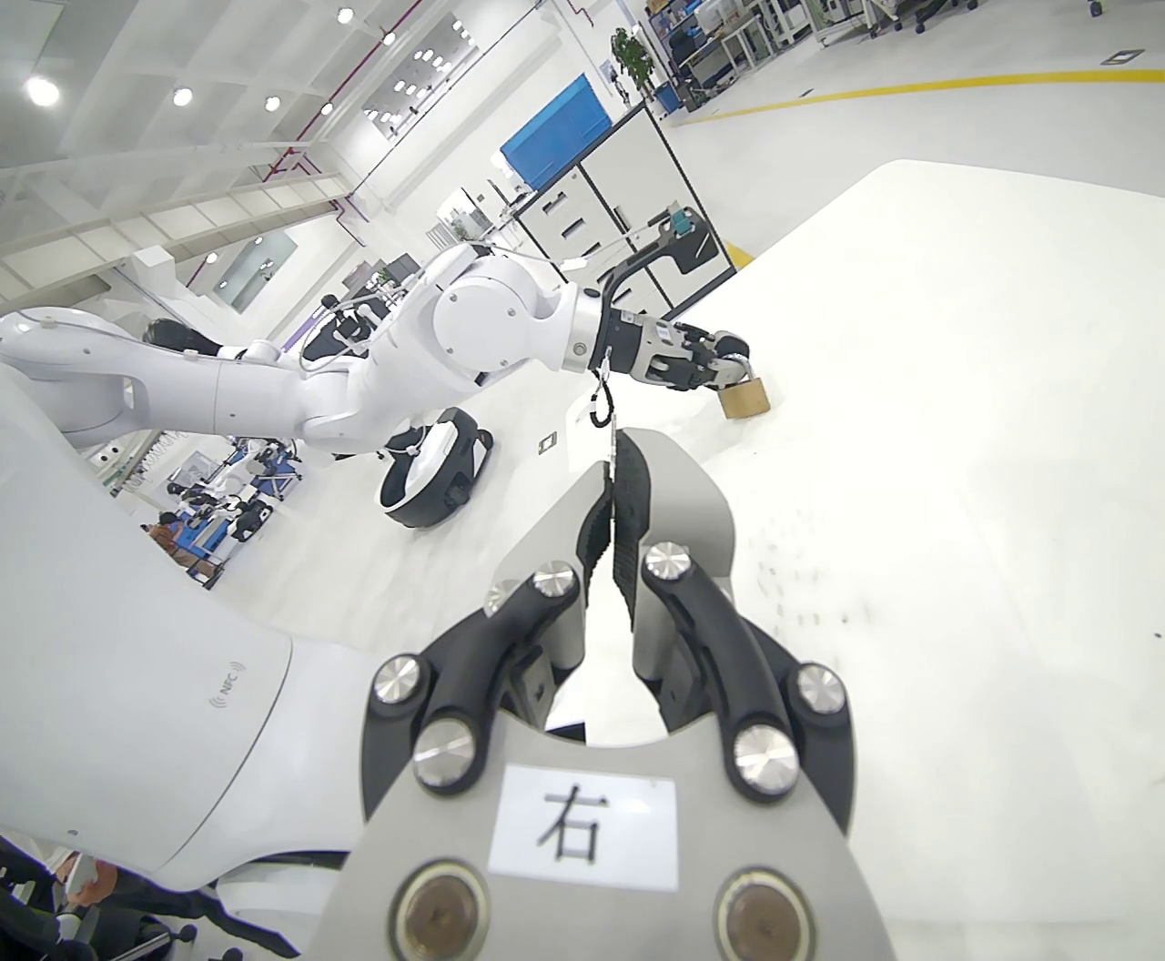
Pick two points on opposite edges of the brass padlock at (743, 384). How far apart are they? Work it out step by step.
True span ≈ 4.1 cm
Edge pixels: (718, 392), (760, 380)
Span in pixels = √((760 − 718)² + (392 − 380)²) = 44 px
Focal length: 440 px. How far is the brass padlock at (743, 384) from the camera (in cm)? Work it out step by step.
Distance from the camera = focal length × true span ÷ span in pixels = 440 × 4.1 ÷ 44 = 41.0 cm
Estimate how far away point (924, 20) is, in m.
3.166
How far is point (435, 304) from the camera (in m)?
0.355
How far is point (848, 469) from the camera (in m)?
0.337
